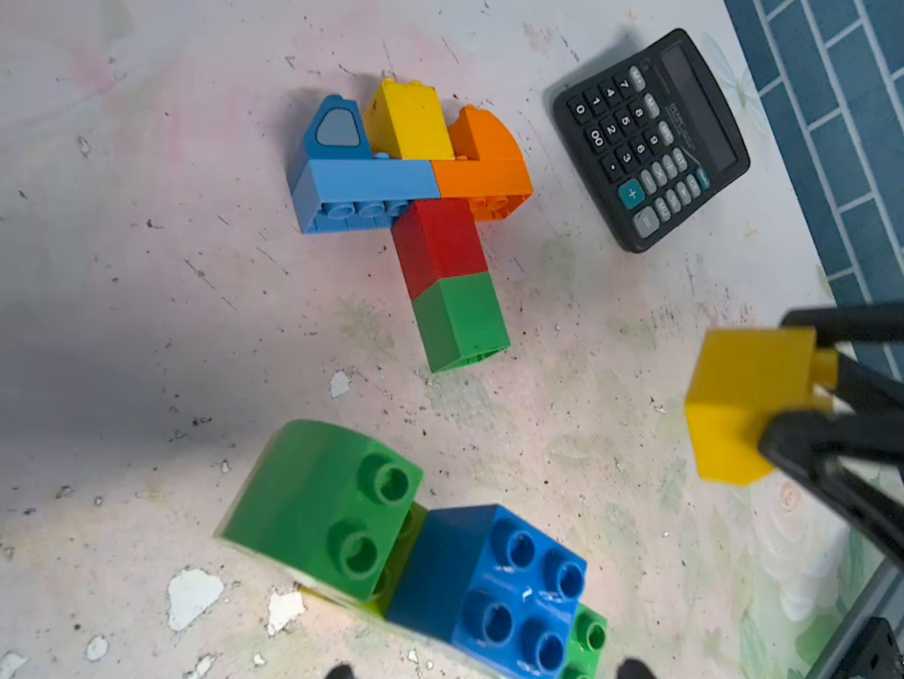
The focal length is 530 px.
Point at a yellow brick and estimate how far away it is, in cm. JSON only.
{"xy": [406, 123], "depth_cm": 26.5}
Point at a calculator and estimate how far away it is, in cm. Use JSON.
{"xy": [650, 132], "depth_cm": 39.4}
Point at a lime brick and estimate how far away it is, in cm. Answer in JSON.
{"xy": [459, 315], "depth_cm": 25.9}
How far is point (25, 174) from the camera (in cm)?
20.4
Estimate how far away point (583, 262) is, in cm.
36.0
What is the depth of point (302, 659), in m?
0.220
